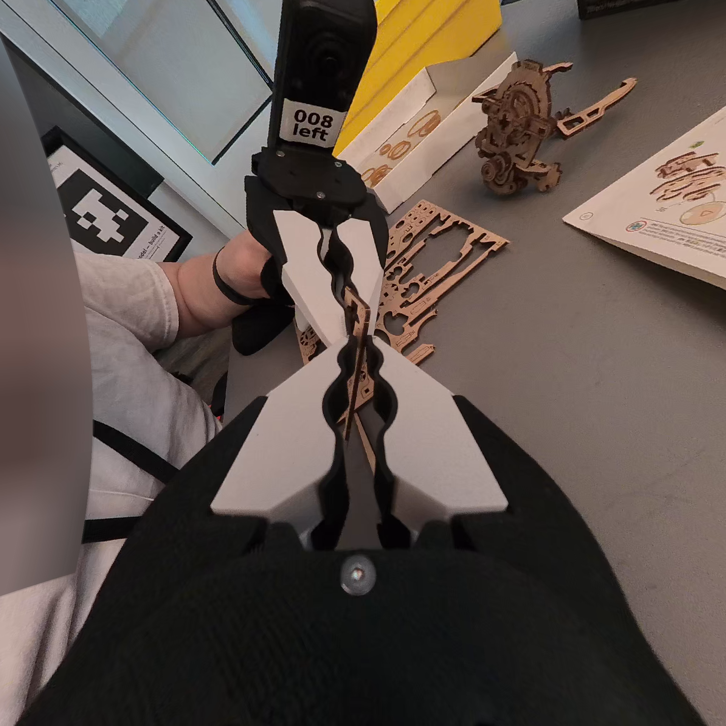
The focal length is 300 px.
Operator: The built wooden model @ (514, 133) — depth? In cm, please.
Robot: About 19.8 centimetres from the camera.
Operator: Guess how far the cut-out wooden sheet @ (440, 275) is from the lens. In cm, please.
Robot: Roughly 23.1 centimetres from the viewpoint.
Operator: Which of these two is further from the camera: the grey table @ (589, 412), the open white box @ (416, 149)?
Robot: The open white box lies farther out.
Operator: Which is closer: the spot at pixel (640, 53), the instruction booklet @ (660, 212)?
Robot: Looks like the instruction booklet @ (660, 212).
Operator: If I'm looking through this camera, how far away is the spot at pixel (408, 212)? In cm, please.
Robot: About 30.1 centimetres from the camera.
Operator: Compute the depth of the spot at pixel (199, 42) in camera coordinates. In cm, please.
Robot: Around 196.2 centimetres.
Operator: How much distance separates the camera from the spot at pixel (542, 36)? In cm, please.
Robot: The depth is 32.5 centimetres.
